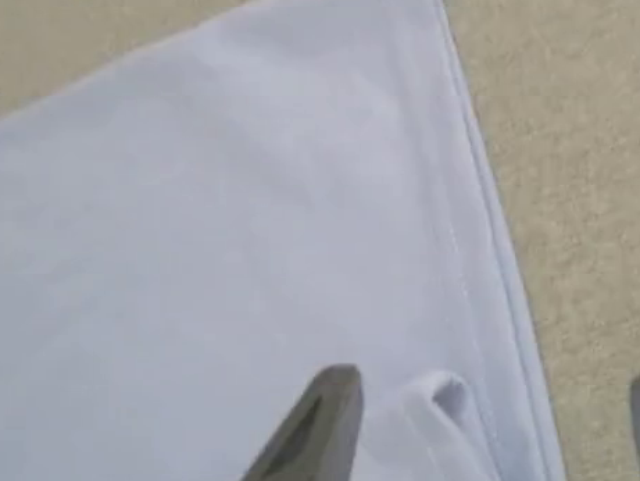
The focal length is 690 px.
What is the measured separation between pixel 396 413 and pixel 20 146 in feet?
0.694

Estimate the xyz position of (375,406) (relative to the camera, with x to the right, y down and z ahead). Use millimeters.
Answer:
(15, 45, 186)

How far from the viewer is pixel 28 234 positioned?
286 millimetres

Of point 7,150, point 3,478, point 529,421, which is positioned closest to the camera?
point 529,421

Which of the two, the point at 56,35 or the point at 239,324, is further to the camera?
the point at 56,35

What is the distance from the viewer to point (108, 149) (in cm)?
28.7

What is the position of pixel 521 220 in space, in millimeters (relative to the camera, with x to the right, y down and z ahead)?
(57, -6, 190)

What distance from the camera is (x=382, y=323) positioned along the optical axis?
0.196 metres

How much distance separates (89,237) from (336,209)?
0.098m

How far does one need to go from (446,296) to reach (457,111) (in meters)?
0.062

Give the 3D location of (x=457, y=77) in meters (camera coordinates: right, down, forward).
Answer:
(0.044, -0.052, 0.223)

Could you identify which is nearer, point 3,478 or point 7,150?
point 3,478

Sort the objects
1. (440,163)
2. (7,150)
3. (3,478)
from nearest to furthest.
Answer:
(440,163), (3,478), (7,150)

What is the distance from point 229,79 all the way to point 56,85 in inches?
3.82

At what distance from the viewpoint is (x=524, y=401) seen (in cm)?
16.7

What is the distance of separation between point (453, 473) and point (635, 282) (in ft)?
0.225

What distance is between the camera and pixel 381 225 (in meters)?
0.210

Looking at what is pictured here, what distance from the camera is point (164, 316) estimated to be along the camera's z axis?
235 millimetres

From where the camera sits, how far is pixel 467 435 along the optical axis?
0.169 metres

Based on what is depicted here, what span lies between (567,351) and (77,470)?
0.510 feet

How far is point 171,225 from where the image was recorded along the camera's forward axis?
0.251 metres

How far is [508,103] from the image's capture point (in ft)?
0.690

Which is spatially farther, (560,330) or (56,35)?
(56,35)
